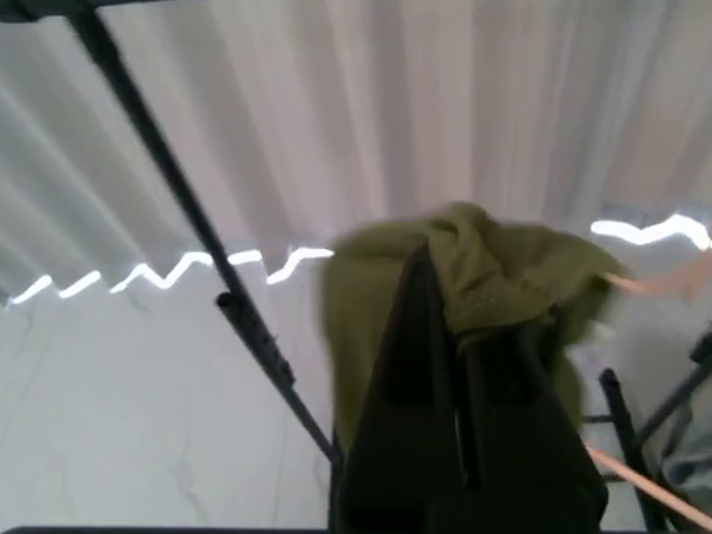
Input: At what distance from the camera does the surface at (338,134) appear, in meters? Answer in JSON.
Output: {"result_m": 1.272}
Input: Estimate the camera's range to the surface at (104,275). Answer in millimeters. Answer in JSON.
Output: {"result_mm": 1654}
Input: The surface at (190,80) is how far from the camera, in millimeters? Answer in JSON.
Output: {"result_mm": 1148}
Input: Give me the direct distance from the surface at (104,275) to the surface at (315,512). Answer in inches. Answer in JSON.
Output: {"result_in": 41.4}
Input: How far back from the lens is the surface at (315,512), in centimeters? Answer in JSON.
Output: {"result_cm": 115.5}
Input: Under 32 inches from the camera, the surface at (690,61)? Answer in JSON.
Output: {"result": false}
